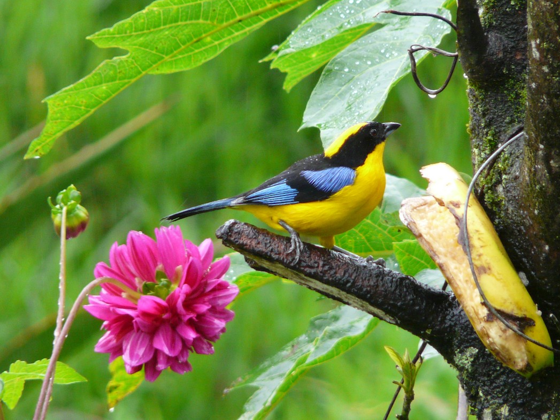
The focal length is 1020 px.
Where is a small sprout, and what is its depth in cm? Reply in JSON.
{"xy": [71, 212], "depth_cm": 68.6}
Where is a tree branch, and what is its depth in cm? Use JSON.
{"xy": [349, 281], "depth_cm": 63.4}
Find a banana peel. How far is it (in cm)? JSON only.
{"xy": [488, 268], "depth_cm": 59.5}
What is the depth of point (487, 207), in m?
0.633
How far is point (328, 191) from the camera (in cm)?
80.5
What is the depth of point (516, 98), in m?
0.629
